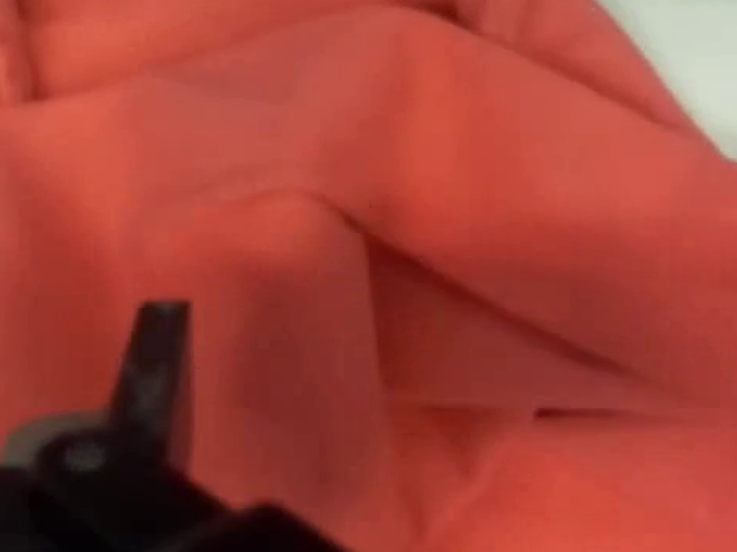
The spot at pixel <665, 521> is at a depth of 20 cm.
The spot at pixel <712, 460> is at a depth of 20 cm.
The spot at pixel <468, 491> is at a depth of 20 cm.
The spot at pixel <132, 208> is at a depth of 18 cm.
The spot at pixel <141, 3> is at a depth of 21 cm.
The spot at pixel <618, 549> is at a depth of 20 cm.
